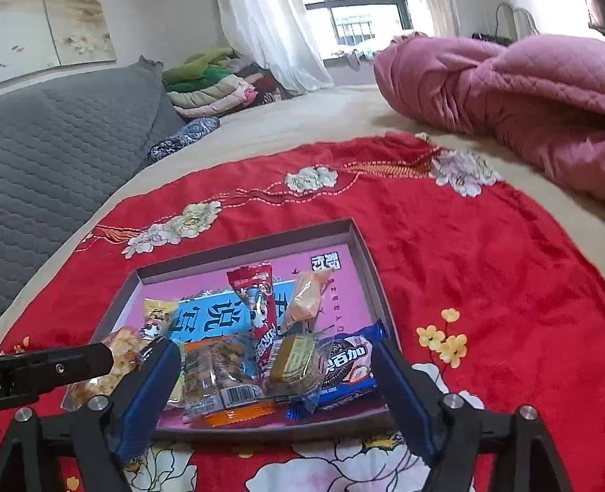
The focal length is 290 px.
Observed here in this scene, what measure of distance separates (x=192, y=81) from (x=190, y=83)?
0.018 metres

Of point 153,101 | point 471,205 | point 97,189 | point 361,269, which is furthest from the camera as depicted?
point 153,101

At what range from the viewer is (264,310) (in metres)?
0.215

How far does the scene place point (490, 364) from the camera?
170 millimetres

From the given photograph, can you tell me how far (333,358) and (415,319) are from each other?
0.274 ft

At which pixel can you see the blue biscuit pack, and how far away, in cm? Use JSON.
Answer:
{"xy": [343, 369], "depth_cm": 17.8}

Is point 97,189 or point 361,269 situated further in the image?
point 97,189

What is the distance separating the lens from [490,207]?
34.5cm

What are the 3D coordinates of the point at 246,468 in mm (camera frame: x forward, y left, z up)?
(150, 35, -150)

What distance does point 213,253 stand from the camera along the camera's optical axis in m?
0.347

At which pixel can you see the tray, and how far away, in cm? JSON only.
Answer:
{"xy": [244, 245], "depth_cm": 34.2}

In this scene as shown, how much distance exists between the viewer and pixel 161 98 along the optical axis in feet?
4.733

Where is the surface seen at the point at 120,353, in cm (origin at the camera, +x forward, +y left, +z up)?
(19.7, 15.3, -9.0)

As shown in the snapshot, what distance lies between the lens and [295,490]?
0.438 feet

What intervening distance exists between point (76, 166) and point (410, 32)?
3.158 m

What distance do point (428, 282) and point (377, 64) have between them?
69.6 cm

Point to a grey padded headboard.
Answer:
(22, 170)

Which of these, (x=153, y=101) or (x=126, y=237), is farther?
(x=153, y=101)

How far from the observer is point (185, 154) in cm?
101.9

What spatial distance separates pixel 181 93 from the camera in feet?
5.239
